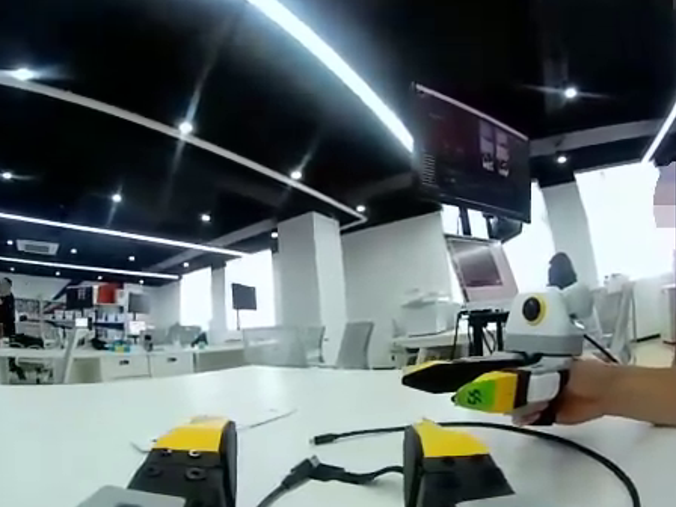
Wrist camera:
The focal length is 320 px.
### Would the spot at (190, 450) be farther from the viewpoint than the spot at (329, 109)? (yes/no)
no

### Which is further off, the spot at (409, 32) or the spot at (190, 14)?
the spot at (409, 32)

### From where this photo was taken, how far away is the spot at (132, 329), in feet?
13.5 feet

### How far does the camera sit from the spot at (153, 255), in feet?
18.5 feet

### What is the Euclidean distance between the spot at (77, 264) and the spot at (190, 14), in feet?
18.7 feet

